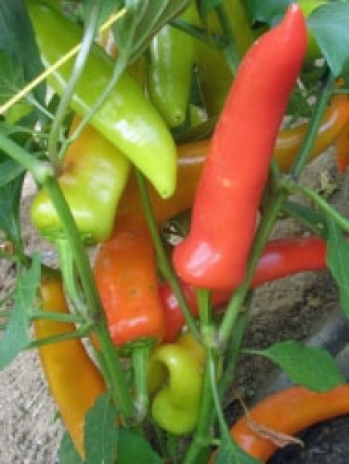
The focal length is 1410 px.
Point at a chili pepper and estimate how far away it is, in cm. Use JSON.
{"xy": [241, 159], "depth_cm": 66.1}
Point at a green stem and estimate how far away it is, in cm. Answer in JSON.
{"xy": [92, 301], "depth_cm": 67.4}
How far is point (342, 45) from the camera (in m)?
0.621
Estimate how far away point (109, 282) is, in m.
0.747
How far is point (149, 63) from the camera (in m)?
0.721
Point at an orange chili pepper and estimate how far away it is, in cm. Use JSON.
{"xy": [66, 366], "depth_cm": 80.0}
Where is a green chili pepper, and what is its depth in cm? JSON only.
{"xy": [85, 189], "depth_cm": 68.2}
